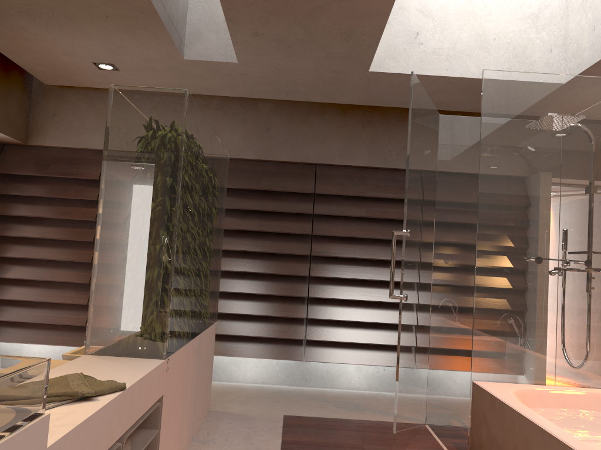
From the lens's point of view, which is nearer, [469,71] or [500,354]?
[500,354]

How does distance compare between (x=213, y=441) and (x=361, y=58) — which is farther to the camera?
(x=361, y=58)

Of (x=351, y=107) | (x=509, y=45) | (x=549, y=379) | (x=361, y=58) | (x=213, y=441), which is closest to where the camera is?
(x=549, y=379)

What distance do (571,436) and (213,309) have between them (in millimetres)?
2276

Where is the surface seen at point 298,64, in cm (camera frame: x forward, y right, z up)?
(378, -1, 117)

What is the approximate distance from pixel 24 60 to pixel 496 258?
3.73 meters

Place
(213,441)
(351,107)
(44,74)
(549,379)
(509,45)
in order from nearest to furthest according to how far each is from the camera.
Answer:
(549,379) → (213,441) → (509,45) → (44,74) → (351,107)

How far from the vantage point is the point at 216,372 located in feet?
15.7

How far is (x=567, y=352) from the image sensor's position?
278cm

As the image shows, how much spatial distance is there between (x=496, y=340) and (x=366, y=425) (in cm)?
120

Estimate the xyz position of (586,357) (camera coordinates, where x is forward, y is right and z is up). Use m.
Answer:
(2.78, 1.52, -0.71)

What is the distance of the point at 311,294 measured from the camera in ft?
15.4

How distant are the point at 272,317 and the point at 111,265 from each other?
103 inches

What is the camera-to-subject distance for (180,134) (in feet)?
7.61

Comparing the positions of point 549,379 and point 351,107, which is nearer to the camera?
point 549,379

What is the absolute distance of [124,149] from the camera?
231 centimetres

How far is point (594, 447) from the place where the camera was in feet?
6.66

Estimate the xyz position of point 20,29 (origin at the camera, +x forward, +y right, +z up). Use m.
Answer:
(3.48, -1.87, 1.31)

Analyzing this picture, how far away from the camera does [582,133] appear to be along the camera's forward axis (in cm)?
287

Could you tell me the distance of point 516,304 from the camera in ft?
9.17

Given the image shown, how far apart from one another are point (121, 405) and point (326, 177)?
11.2ft

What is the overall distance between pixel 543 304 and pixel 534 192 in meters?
0.61

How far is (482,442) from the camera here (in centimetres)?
255
